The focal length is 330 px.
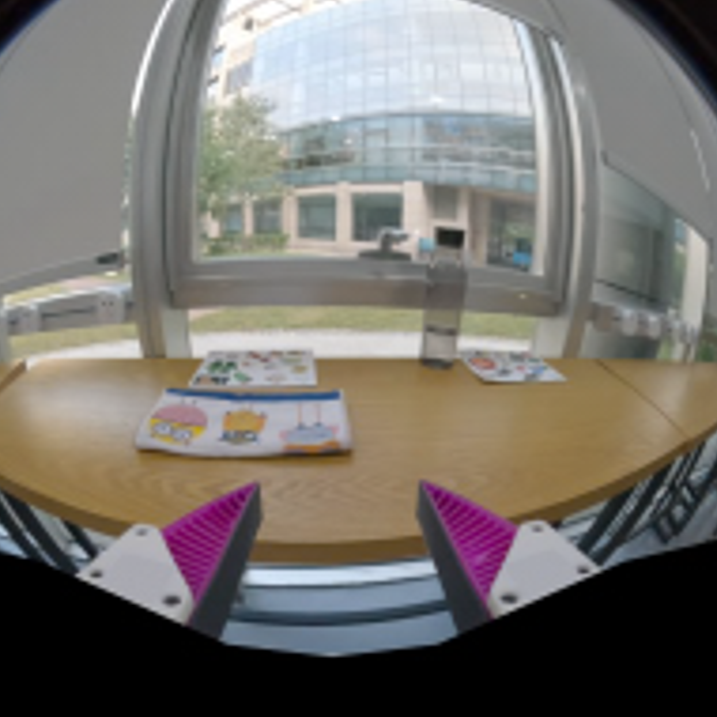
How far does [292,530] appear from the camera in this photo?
0.841 feet

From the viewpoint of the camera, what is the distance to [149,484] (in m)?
0.28

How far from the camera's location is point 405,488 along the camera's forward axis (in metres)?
0.31

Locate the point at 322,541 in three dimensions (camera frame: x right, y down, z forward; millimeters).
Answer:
(-28, 155, 249)

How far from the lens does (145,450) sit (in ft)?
1.05

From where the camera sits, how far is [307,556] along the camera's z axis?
24.7cm

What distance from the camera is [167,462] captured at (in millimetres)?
310

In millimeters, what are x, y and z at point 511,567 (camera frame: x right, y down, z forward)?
(47, 62, 75)

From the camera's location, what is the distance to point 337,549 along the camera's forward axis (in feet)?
0.82

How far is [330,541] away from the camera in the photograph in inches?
9.82

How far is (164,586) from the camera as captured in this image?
6.1 centimetres
